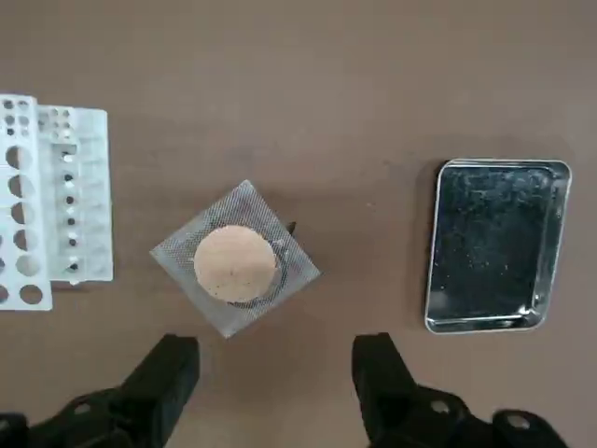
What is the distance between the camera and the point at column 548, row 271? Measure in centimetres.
I'd estimate 55.2 cm.
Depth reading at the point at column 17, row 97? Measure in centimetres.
34.1 cm.
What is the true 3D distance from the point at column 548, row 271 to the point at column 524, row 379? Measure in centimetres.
The distance is about 19.9 cm.
